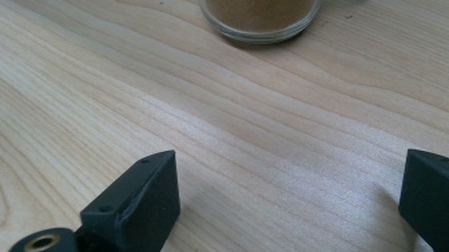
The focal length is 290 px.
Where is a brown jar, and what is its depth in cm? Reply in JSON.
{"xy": [259, 8], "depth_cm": 12.7}
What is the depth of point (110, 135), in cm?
12.4
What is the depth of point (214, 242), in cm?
10.3
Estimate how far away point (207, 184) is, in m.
0.11
